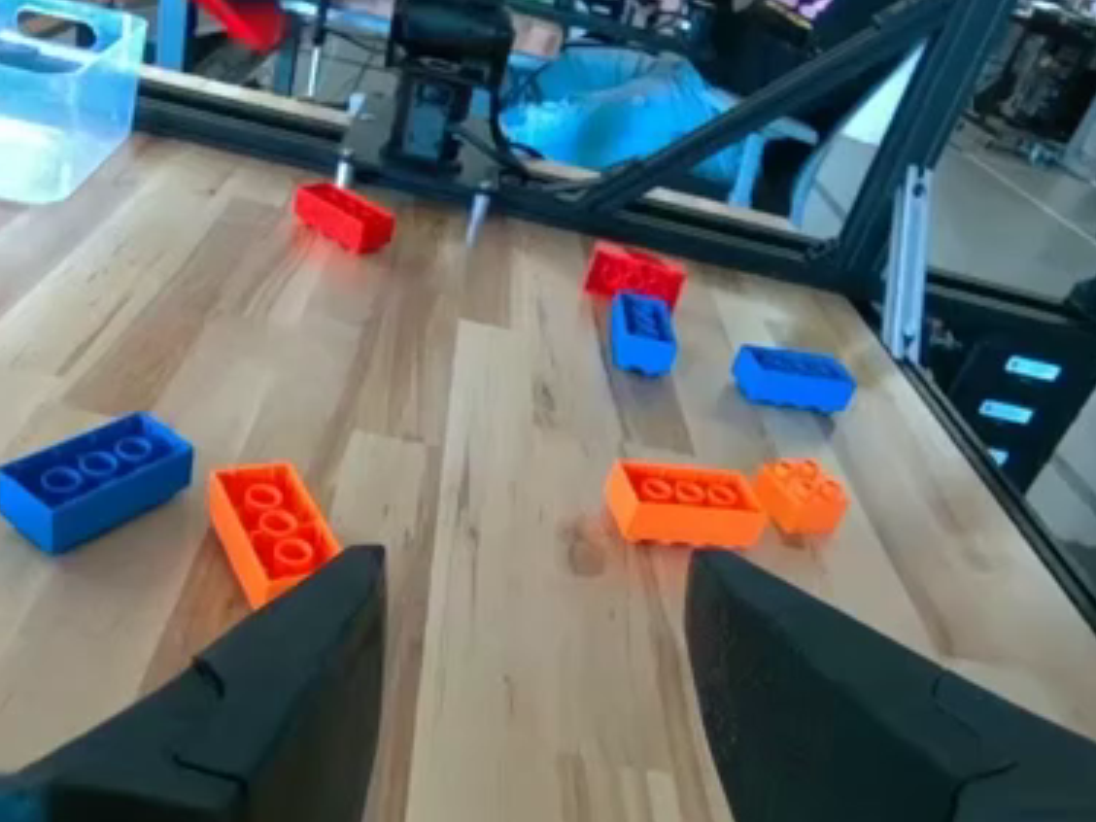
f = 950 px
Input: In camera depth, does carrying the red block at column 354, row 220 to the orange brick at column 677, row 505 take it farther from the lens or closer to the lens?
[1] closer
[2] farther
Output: 1
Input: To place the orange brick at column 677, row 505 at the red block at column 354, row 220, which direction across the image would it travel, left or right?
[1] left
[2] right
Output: 1
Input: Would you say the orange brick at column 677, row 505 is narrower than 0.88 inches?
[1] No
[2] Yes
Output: 1
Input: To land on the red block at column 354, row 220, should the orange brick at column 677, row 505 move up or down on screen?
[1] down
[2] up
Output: 2
